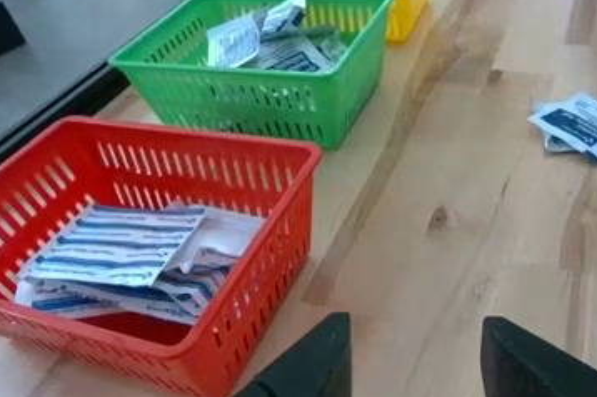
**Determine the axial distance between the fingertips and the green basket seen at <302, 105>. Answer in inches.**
Roughly 8.5 in.

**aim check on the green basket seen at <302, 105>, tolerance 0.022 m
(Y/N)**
N

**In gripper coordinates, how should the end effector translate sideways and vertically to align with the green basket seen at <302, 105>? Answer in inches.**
You'd move 2.0 in left and 1.0 in up.

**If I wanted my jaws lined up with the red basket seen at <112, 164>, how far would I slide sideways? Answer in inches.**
I'd say 5.8 in left.

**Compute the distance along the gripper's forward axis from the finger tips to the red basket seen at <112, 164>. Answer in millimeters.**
About 184 mm along the axis.

